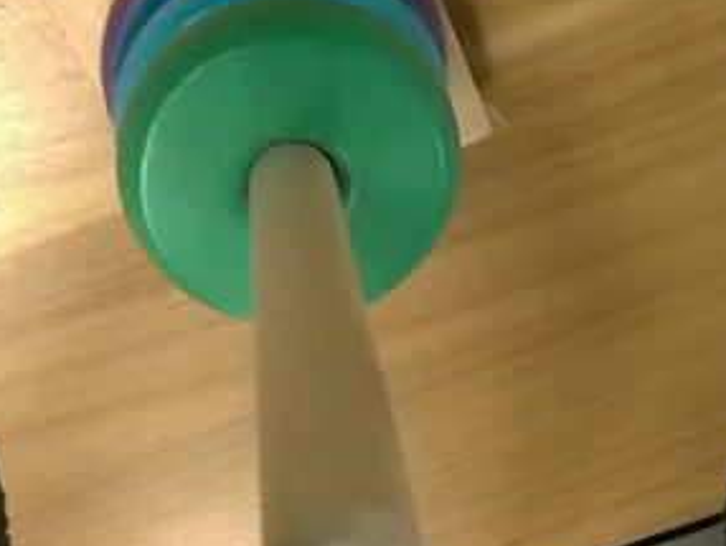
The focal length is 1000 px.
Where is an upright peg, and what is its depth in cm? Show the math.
Pixel: (328, 399)
Endpoints: (257, 395), (387, 385)
Apparent size = sqrt((387 - 257)**2 + (395 - 385)**2) = 130 px
Physical size ~ 1.4 cm
Depth = focal length * physical size / apparent size = 1000 * 1.4 / 130 = 10.8 cm
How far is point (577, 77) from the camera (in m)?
0.272
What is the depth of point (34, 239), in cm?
27.0
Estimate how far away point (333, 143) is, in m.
0.164
